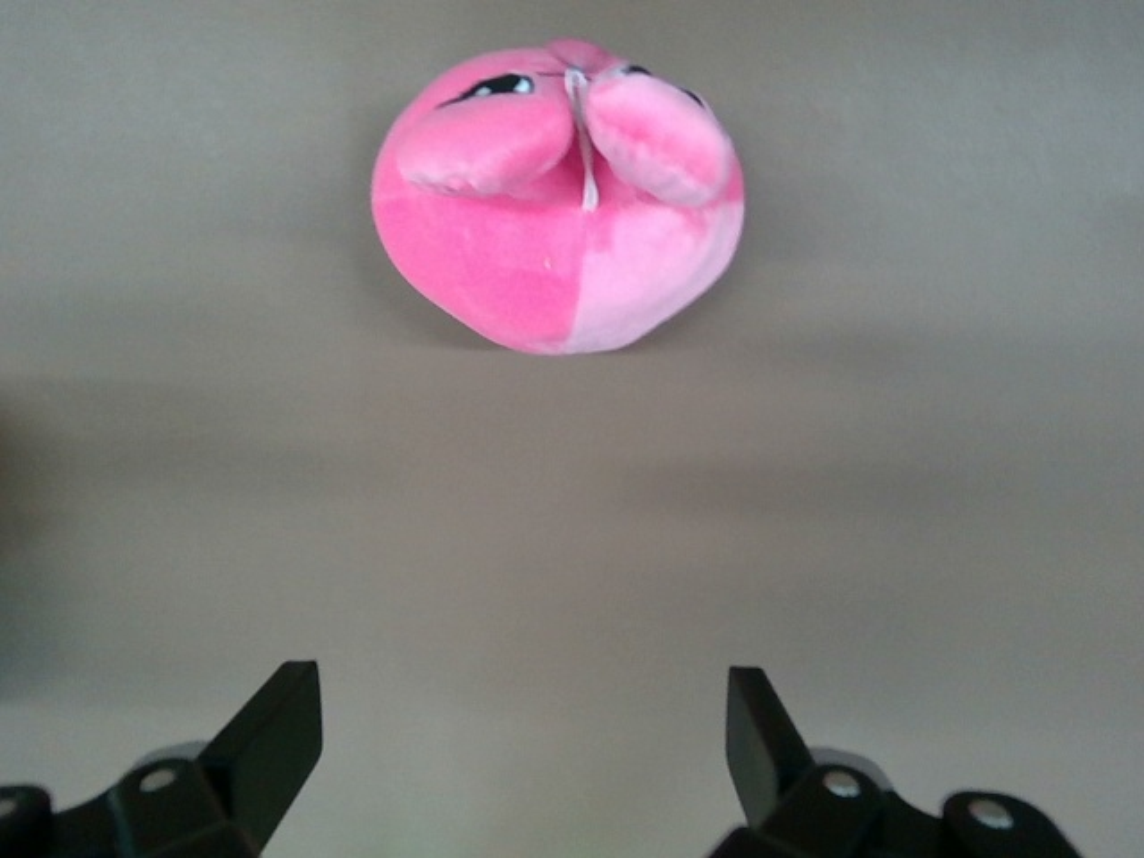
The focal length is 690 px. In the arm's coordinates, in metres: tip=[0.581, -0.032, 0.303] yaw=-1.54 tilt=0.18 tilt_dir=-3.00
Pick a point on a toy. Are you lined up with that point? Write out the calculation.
Toy: at (558, 215)
Spot straight below the gripper: (545, 388)
Error right in the image ~ 0.009 m
Error up in the image ~ 0.107 m
Image right, in the arm's axes = (cos(yaw), sin(yaw)) = (cos(-1.54), sin(-1.54)) = (0.031, -1.000)
Image up, in the arm's axes = (-sin(yaw), cos(yaw)) = (1.000, 0.031)
Move = error right * image right + error up * image up = 0.009 * (0.031, -1.000) + 0.107 * (1.000, 0.031) = (0.107, -0.006) m
Goal = tip + move = (0.581, -0.032) + (0.107, -0.006) = (0.688, -0.038) m
Length of the move = sqrt(0.107**2 + (-0.006)**2) = 0.107 m
Lined up (within 0.02 m)? 0.107 >= 0.02, so no
